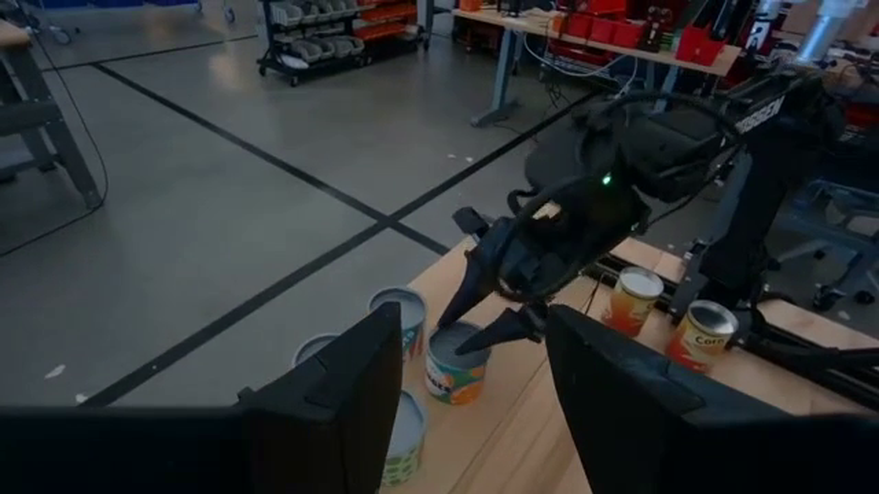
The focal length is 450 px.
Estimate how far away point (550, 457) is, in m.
0.571
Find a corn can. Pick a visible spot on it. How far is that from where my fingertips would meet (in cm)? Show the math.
Where the fingertips would meet: pixel (483, 328), depth: about 11.0 cm
Corn can: pixel (639, 287), depth: about 70.7 cm
Ahead = object depth - fingertip depth = 70.7 - 11.0 = 59.7 cm
Right of the fingertips: about 30.4 cm
Down from the fingertips: about 3.9 cm
Straight-line distance = sqrt(ahead^2 + right^2 + down^2) = sqrt(59.7^2 + 30.4^2 + 3.9^2) = 67.1 cm
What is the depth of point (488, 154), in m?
3.258
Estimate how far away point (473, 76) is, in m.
4.619
